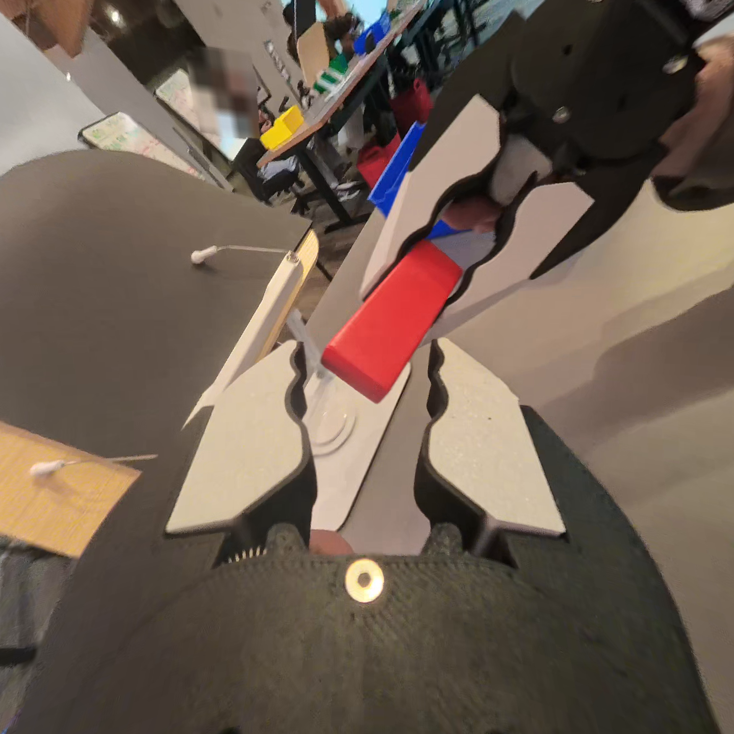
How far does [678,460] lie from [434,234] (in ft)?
1.34

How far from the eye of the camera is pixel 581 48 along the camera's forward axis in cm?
12.5

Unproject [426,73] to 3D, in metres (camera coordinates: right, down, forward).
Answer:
(0.623, -3.055, 3.207)

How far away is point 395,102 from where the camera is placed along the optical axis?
286.4 cm

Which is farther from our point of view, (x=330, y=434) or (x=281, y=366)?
(x=330, y=434)

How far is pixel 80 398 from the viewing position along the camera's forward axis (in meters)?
0.22

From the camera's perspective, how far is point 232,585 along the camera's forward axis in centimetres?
4.8

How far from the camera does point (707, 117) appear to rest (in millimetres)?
163

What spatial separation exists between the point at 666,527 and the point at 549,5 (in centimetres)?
28.0

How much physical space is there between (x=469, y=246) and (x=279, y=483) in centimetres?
45.9

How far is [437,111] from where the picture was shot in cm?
13.8

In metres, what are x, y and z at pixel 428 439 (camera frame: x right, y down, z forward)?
(0.016, 0.019, 0.079)

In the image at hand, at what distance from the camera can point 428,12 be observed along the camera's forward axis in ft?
8.84

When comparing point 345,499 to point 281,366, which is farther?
point 345,499

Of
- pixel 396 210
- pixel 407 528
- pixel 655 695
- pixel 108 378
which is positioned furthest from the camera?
pixel 407 528

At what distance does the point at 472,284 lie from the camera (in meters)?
0.15

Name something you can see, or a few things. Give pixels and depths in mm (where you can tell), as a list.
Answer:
- grey table [595, 357]: 271 mm
- white base plate [349, 457]: 351 mm
- blue bin [397, 171]
- block [389, 325]: 128 mm

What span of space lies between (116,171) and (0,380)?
242 millimetres
